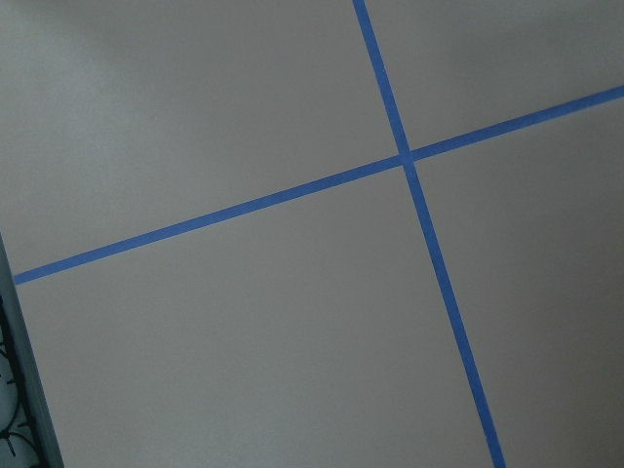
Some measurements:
> How far is the spot at [435, 27] from the spot at [26, 185] in cm? Roughly is fine.
42 cm
> The spot at [27, 191] is how far from the spot at [463, 303] in cm? Roughly is fine.
43 cm
> I'm wondering how far the spot at [36, 238] is from the spot at [136, 99]. Answer in cm. Roughly is fine.
17 cm
> What's the range from the camera to the spot at [26, 185] in cm? Roughly is fine.
45 cm
> Depth reading at the spot at [36, 238] in cm? Roughly is fine.
45 cm
